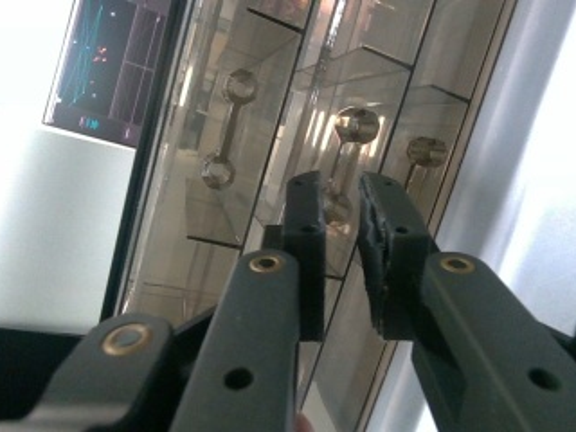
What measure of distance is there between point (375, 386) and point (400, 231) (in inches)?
3.97

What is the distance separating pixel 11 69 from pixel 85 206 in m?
0.400

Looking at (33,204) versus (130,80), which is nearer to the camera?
(33,204)

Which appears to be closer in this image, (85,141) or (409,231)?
(409,231)

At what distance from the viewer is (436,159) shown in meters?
0.132

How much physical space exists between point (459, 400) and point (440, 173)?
3.65 inches

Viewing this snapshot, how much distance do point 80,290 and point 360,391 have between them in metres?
1.248

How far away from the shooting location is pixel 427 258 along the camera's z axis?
7.6cm

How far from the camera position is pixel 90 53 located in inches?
46.51

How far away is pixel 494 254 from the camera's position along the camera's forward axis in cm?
12.2

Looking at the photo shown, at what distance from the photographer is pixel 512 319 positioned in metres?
0.059

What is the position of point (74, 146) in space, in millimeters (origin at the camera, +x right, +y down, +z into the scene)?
(-611, -200, 1166)

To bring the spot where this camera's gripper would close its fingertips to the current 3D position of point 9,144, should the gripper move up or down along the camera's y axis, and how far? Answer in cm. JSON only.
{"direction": "up", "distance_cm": 18.8}

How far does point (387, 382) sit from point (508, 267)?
69 mm

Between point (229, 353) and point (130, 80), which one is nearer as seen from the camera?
point (229, 353)

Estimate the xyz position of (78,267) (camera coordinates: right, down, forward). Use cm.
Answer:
(-61.5, 15.2, 119.4)

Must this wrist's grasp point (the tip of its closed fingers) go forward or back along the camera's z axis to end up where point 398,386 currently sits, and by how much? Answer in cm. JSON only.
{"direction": "forward", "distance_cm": 4.0}

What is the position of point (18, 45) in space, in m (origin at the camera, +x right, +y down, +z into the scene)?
(-0.710, -0.451, 1.081)

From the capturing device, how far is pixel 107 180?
119.4 centimetres

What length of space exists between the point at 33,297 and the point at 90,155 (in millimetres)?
447

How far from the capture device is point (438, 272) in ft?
0.233

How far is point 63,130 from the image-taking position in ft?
3.965

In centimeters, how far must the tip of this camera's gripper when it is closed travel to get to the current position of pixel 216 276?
4.2

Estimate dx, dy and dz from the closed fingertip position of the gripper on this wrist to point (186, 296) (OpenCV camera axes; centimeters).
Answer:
(-4.2, 2.8, 0.9)

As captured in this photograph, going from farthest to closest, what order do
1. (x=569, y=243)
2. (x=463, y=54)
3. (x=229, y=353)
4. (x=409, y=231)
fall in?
(x=463, y=54) → (x=569, y=243) → (x=409, y=231) → (x=229, y=353)

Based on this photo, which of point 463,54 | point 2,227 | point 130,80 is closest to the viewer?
point 463,54

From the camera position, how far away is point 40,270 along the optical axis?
1.170m
